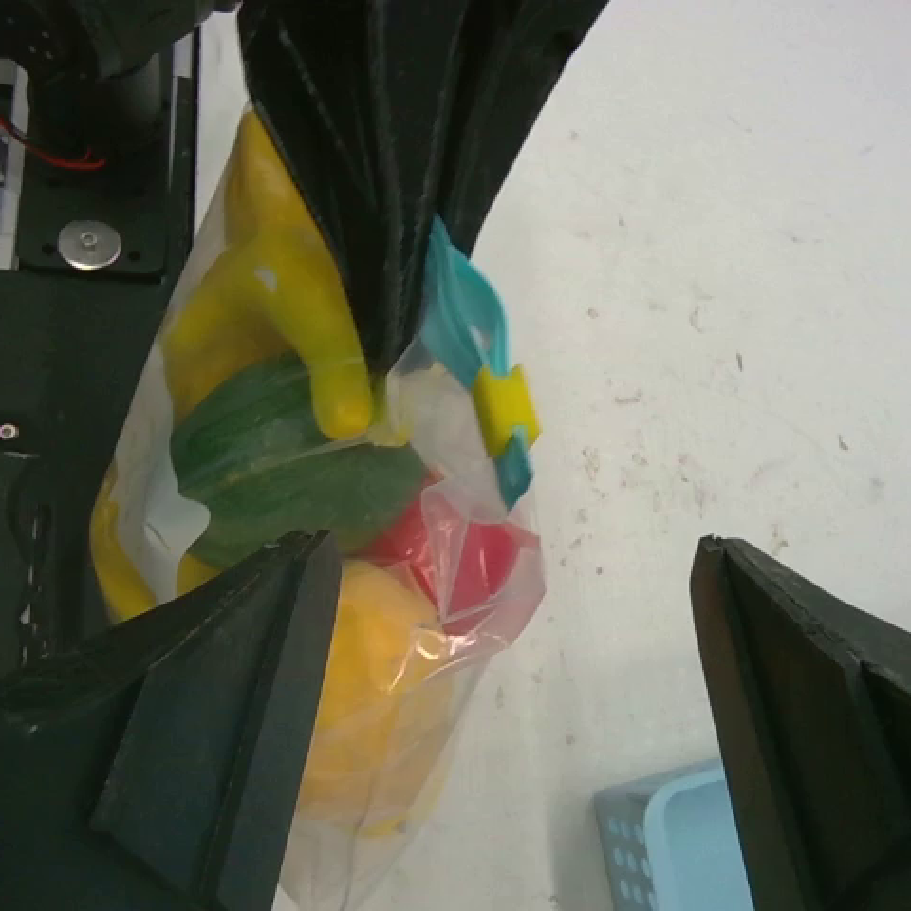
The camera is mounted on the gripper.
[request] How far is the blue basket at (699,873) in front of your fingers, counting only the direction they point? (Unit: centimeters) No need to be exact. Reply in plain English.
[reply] The forward distance from the fingertips along the gripper's axis to the blue basket at (699,873) is 3 centimeters.
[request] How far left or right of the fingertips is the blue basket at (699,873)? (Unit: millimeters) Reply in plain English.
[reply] The off-center distance of the blue basket at (699,873) from the gripper centerline is 94 millimeters right.
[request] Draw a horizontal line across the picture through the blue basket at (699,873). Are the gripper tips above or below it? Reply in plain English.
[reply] In the picture, the gripper tips are above the blue basket at (699,873).
